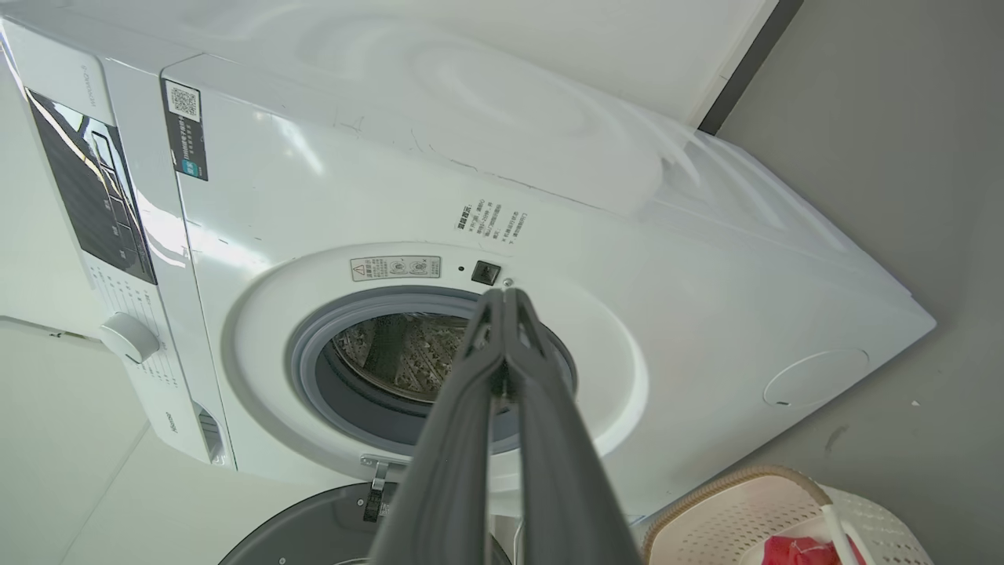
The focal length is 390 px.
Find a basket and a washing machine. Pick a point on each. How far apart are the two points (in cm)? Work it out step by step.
Basket: pixel (762, 503), depth ~ 44.3 cm
Washing machine: pixel (329, 169), depth ~ 26.9 cm
Offset in the image plane ~ 54.9 cm
Depth offset = 44.3 - 26.9 = 17.4 cm
Straight-line distance = sqrt(offset in the image plane**2 + depth offset**2) = sqrt(54.9**2 + 17.4**2) = 57.6 cm
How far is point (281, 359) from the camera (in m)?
0.435
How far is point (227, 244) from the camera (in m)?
0.312
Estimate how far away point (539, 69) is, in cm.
68.4
